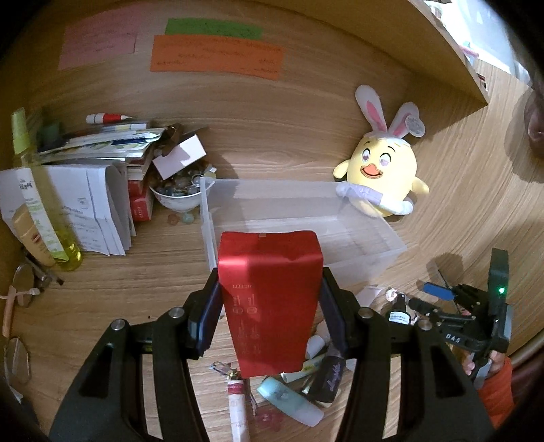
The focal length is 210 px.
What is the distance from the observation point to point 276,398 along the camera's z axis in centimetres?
14.1

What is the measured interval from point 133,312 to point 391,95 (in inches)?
24.56

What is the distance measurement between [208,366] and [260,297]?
135 millimetres

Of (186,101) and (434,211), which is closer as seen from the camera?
(186,101)

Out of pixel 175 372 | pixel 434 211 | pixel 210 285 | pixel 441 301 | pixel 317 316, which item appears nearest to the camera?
pixel 175 372

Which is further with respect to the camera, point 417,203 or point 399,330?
point 417,203

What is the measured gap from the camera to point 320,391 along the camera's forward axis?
13.2cm

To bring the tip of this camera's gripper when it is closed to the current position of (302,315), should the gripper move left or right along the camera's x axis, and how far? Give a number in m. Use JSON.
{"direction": "right", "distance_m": 0.018}

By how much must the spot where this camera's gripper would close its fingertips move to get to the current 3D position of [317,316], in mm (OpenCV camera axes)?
(57, 86, 105)

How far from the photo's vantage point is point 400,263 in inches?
13.27

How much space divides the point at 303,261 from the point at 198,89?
312 mm

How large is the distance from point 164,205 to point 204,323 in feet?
0.98

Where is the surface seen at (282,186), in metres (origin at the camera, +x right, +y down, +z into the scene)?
(0.017, -0.050, 0.314)

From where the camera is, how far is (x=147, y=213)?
0.26m

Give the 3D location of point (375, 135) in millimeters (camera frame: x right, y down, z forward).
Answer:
(213, -173, 368)

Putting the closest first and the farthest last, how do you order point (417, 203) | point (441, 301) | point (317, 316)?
point (317, 316)
point (441, 301)
point (417, 203)

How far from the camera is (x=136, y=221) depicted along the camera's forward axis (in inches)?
11.12

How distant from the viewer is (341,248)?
335mm

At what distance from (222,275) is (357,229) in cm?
30.4

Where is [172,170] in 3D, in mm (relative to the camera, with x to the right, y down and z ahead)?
(-140, -70, 267)

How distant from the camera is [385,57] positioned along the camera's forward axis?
0.30m

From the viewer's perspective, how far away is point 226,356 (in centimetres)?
17.8

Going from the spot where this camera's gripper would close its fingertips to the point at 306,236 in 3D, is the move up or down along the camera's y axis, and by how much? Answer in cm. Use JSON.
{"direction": "up", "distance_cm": 2.5}

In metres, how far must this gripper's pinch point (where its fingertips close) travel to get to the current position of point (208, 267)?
0.15

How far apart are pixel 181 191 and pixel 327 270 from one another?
23.6cm

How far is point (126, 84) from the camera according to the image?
0.21 meters

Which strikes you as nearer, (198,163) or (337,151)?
(198,163)
